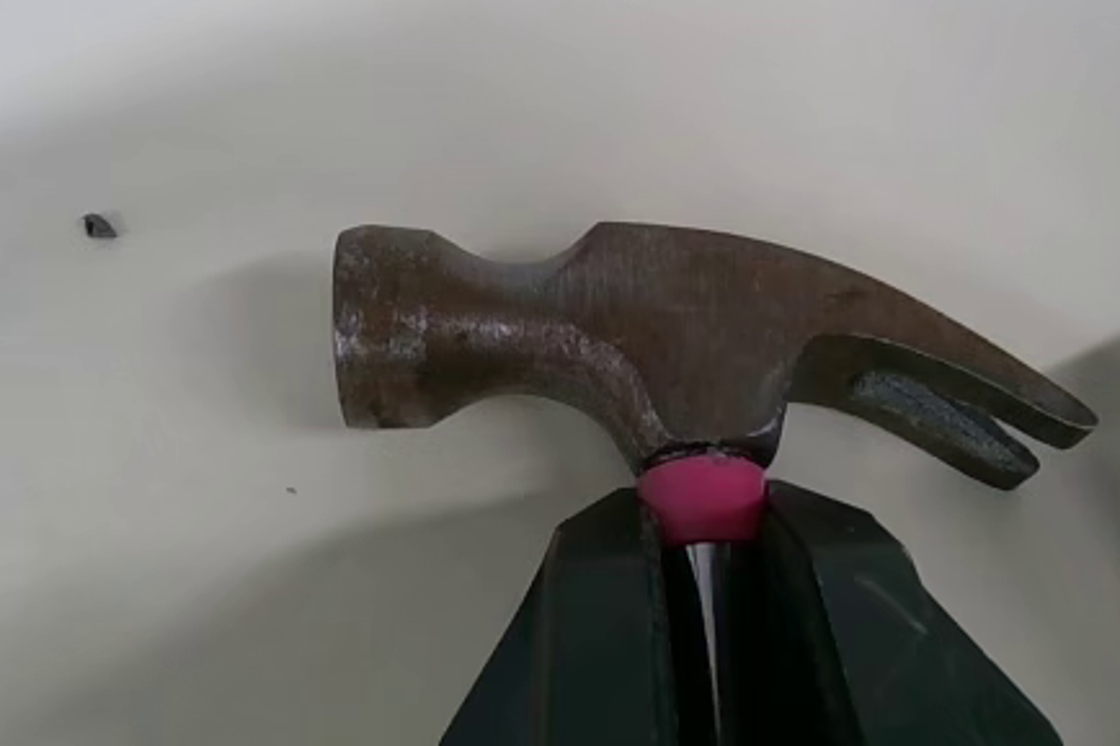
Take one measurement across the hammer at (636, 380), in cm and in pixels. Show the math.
Actual size ≈ 7.8 cm
Edge pixels: (337, 362), (1086, 409)
Size in pixels = √((1086 − 337)² + (409 − 362)²) = 750 px
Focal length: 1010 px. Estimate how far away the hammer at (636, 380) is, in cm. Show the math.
Depth = focal length × actual size / size in pixels = 1010 × 7.8 / 750 = 10.5 cm
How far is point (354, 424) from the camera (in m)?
0.102
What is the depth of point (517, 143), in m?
0.136
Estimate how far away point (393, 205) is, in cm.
13.0
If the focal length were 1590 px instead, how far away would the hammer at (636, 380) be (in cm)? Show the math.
Depth = focal length × actual size / size in pixels = 1590 × 7.8 / 750 = 16.5 cm
